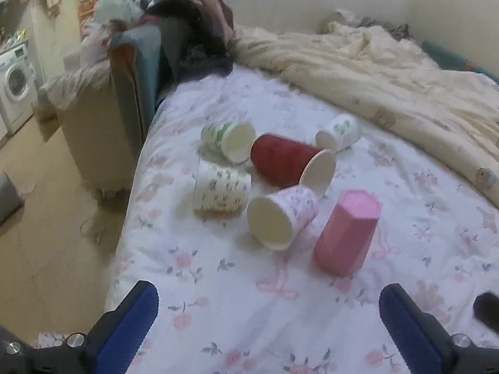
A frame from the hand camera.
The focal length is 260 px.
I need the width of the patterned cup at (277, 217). 0.060 metres
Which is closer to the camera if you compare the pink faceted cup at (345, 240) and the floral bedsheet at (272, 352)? the floral bedsheet
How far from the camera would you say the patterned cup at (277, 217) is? 0.294 metres
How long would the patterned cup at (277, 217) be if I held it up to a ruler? 0.088 metres
